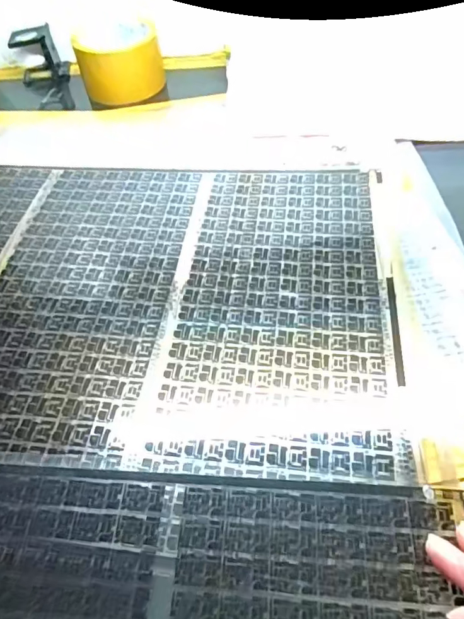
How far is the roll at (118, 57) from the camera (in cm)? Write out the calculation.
Edge pixels: (106, 16), (127, 107)
Real size ≈ 10.4 cm
Size in the image = √((127 − 106)² + (107 − 16)²) = 93 px
Focal length ≈ 460 px
Distance from the camera = focal length × real size / size in the image = 460 × 10.4 / 93 = 51.4 cm
